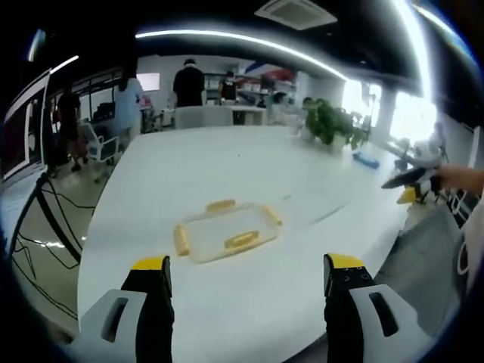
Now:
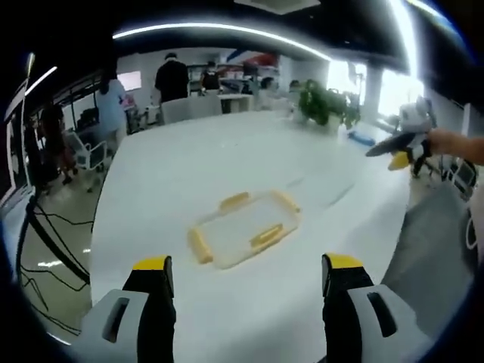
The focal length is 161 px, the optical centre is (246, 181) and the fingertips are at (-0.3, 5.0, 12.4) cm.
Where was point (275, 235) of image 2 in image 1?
[251, 241]
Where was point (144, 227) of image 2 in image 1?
[139, 220]
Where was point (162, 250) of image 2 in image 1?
[151, 243]
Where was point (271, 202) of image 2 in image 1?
[255, 212]
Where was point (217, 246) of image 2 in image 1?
[196, 243]
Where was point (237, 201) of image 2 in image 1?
[223, 207]
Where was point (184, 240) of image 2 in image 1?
[171, 234]
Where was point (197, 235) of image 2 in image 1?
[181, 231]
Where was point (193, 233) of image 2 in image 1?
[178, 229]
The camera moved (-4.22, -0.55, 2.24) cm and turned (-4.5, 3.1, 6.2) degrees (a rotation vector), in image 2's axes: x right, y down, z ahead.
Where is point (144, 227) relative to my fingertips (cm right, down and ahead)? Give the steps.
Match in image 1: (139, 220)
Lens distortion: too large to triangulate
Depth by eye ≈ 25.8 cm
Right of the camera ≈ -19.9 cm
Down from the camera ≈ 8.9 cm
Offset = (right, down, depth) - fingertips = (-19.9, 8.9, 25.8) - (-0.3, 5.0, 12.4) = (-19.6, 3.9, 13.4) cm
Between the fingers? no
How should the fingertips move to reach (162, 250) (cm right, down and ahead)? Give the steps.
Match in image 1: (151, 243)
Lens distortion: too large to triangulate
Depth by eye ≈ 22.2 cm
Right of the camera ≈ -13.9 cm
Down from the camera ≈ 11.4 cm
Offset = (right, down, depth) - fingertips = (-13.9, 11.4, 22.2) - (-0.3, 5.0, 12.4) = (-13.6, 6.4, 9.8) cm
Between the fingers? no
